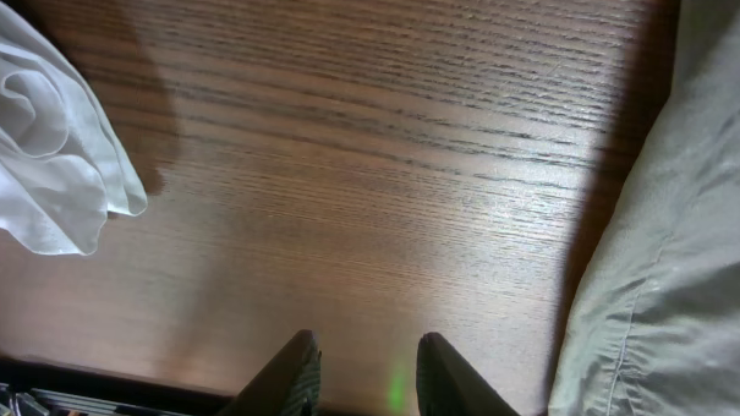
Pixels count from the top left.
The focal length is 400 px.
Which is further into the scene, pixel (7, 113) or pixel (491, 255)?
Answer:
pixel (491, 255)
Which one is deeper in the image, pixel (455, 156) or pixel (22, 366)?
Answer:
pixel (22, 366)
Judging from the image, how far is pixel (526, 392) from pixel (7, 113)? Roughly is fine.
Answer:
roughly 32 cm
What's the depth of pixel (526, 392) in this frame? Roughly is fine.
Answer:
roughly 28 cm
